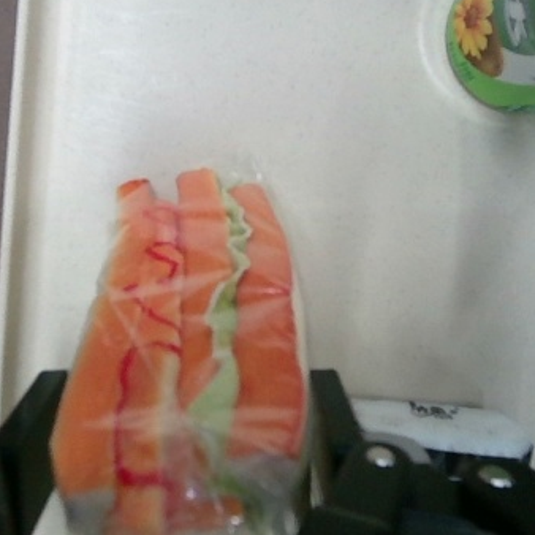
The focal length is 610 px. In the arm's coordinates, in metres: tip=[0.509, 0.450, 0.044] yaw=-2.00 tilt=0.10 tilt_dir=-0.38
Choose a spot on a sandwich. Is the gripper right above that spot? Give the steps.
Sandwich: pixel (192, 323)
Where the gripper would land: (193, 390)
Gap right in the image ≈ 0.002 m
Gap up in the image ≈ 0.024 m
Image right, in the arm's axes = (cos(yaw), sin(yaw)) = (cos(-2.00), sin(-2.00)) = (-0.416, -0.909)
Image up, in the arm's axes = (-sin(yaw), cos(yaw)) = (0.909, -0.416)
Move = gap right · image right + gap up · image up = 0.002 · (-0.416, -0.909) + 0.024 · (0.909, -0.416) = (0.021, -0.012) m
Goal = tip + move = (0.509, 0.450) + (0.021, -0.012) = (0.530, 0.438) m
Distance to move = √(0.021² + (-0.012)²) = 0.024 m
Lined up (within 0.02 m)? 0.024 ≥ 0.02, so no
